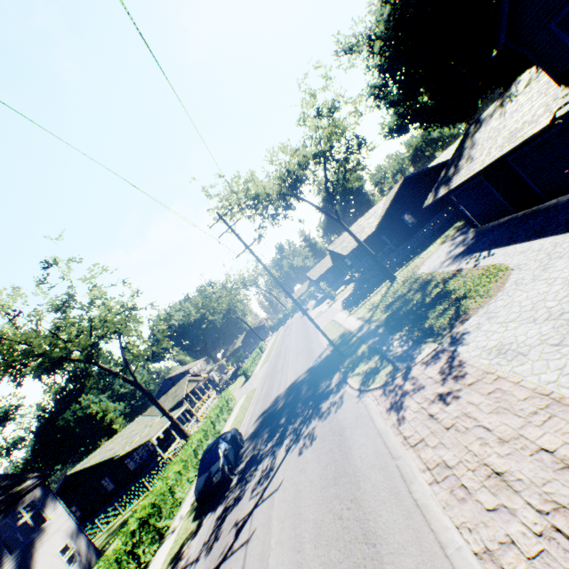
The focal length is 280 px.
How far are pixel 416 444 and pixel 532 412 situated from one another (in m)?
2.67

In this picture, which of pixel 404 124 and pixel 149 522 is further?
pixel 404 124

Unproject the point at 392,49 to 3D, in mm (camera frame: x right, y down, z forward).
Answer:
(13455, -29291, 35438)

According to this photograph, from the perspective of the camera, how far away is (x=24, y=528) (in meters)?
21.0

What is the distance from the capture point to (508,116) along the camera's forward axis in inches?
579

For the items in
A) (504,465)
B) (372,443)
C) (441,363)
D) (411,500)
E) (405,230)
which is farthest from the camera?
(405,230)

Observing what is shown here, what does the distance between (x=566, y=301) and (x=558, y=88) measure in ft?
31.4

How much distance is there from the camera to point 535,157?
43.8ft

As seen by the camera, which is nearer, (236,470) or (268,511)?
(268,511)

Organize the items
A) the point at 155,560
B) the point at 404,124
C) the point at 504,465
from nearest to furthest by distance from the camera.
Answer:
1. the point at 504,465
2. the point at 155,560
3. the point at 404,124

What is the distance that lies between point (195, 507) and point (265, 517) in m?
7.56

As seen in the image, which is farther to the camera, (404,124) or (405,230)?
(404,124)

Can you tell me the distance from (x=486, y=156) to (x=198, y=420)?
48791 mm

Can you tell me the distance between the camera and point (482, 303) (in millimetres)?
10758

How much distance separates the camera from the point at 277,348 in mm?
48844

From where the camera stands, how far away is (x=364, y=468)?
7.92 m

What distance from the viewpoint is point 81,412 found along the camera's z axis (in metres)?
60.7

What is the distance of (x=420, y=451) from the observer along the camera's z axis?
693cm

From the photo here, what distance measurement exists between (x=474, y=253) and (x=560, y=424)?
12970 millimetres

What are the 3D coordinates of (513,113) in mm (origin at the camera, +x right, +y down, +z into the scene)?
(11486, -8586, 14273)

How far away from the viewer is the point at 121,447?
34312 mm

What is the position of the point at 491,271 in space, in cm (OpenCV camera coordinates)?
(908, -57, 1250)

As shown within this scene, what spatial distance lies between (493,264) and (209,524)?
1685 cm
